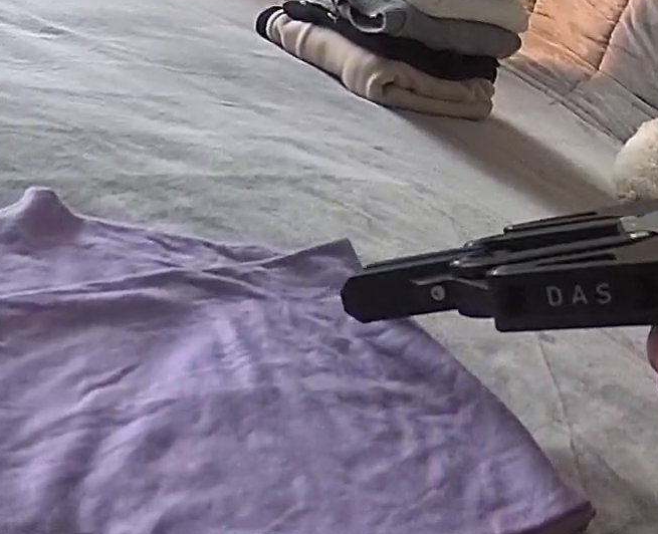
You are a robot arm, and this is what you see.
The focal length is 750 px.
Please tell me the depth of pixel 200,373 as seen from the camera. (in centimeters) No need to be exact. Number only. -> 23
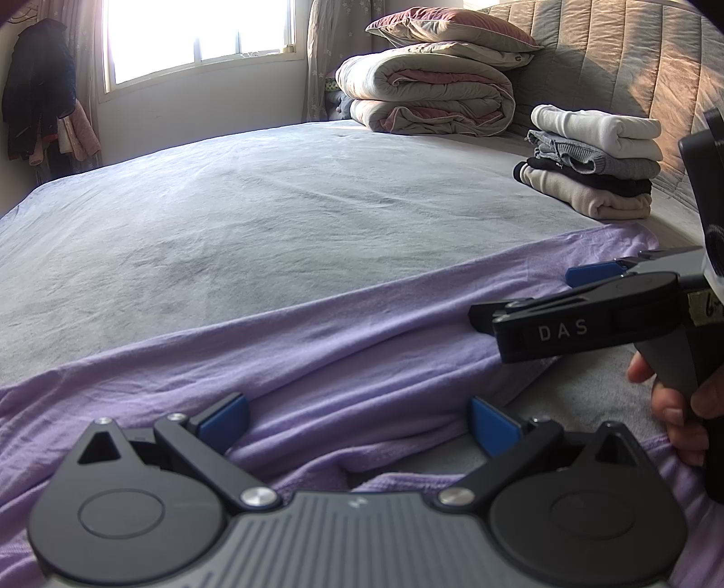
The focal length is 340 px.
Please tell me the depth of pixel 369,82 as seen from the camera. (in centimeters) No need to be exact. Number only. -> 83
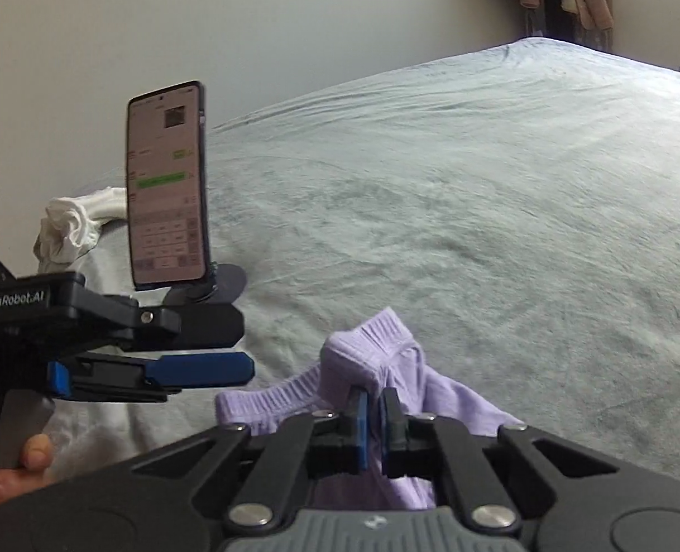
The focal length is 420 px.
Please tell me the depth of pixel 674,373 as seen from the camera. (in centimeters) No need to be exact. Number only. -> 19
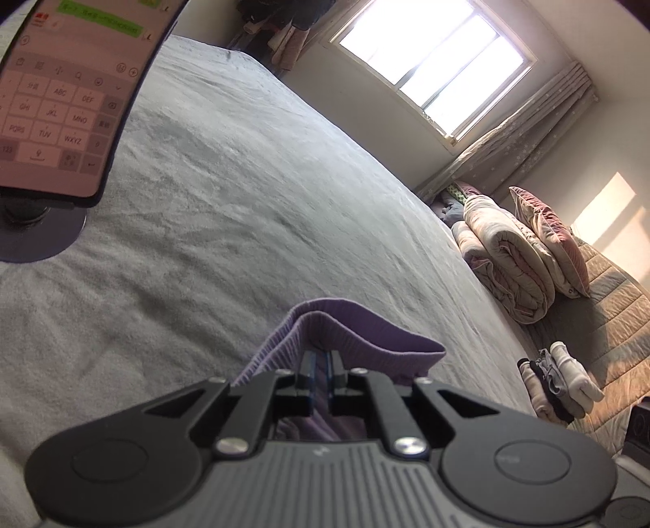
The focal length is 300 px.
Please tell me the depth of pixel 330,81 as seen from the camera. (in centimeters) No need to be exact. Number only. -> 211
